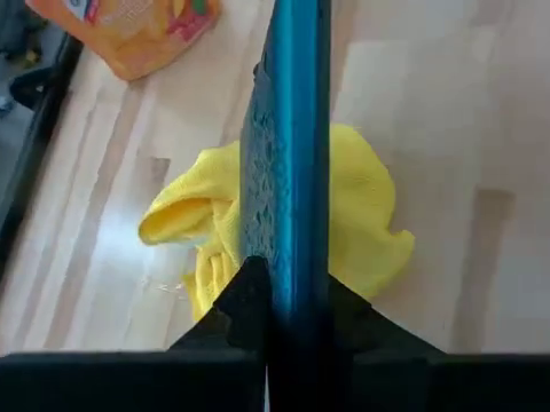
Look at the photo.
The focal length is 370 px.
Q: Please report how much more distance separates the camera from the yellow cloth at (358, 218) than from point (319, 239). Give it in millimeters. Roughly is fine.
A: about 127 mm
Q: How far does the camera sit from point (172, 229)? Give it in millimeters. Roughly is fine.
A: about 251 mm
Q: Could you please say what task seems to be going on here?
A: Holding a blue object over a cloth, possibly for wiping
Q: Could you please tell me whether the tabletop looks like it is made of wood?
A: Yes, the tabletop looks like wood.
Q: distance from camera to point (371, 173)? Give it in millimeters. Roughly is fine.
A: about 212 mm
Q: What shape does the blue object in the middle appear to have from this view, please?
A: Long, narrow and straight
